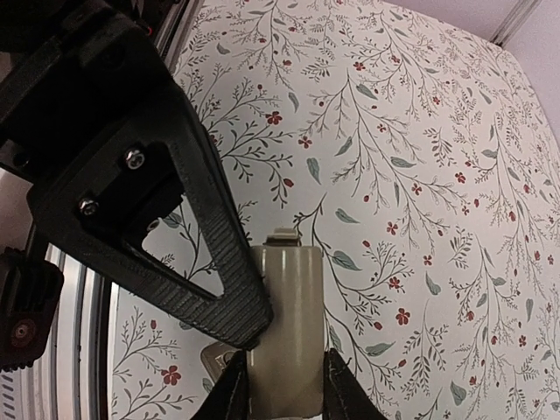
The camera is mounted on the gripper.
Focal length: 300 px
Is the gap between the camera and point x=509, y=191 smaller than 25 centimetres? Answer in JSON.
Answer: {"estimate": false}
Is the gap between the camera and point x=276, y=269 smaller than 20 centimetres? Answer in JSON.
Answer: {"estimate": true}
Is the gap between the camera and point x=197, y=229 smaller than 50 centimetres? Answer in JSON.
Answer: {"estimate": true}
